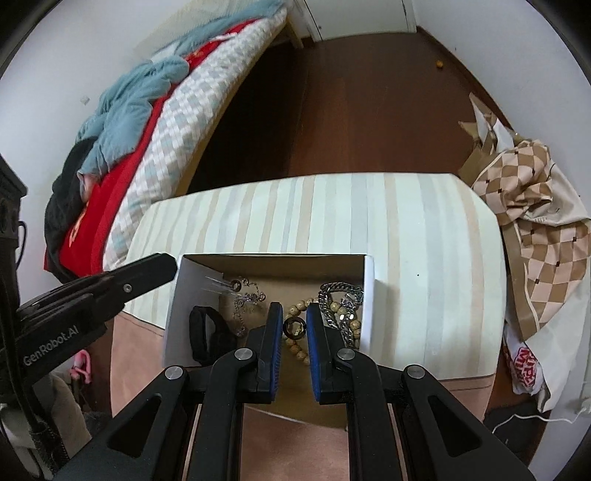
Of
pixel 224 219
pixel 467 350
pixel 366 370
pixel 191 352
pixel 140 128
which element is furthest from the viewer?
pixel 140 128

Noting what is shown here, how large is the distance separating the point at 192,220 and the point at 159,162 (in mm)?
264

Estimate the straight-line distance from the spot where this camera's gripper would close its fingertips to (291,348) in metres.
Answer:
0.096

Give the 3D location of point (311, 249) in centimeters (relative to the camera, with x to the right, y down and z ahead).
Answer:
(1.9, -0.2, 24.0)

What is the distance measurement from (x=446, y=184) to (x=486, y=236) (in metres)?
0.073

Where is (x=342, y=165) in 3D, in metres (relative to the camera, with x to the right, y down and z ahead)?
(0.183, -0.324, 0.804)

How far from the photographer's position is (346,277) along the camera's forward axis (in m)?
0.202

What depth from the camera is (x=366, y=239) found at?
8.71 inches

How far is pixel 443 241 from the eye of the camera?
18.6 centimetres

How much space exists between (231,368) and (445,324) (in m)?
0.186

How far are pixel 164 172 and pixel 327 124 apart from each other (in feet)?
2.456

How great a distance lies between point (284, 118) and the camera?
1.024 m

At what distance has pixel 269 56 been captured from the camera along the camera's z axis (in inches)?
58.47

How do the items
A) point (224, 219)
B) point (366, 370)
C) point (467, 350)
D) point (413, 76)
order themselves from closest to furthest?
point (366, 370), point (467, 350), point (224, 219), point (413, 76)

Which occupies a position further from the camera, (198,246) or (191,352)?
(198,246)

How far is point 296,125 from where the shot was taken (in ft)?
3.196

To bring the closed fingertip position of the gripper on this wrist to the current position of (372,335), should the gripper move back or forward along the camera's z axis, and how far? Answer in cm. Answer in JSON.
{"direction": "forward", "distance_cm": 6.0}

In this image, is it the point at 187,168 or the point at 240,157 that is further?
the point at 240,157

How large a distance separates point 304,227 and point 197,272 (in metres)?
0.127

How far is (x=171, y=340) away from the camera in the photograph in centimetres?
18.9

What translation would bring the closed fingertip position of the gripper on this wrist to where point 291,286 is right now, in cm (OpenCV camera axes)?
(-0.3, 0.0, 10.3)

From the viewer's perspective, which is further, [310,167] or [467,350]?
[310,167]

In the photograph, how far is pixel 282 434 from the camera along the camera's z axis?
18.1 cm

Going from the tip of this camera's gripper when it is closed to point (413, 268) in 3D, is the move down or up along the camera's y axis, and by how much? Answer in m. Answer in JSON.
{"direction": "up", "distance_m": 0.020}

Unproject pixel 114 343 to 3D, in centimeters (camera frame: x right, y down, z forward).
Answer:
(-35.9, 18.3, 32.3)

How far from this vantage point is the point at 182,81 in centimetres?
58.6

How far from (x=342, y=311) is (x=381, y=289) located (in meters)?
0.041
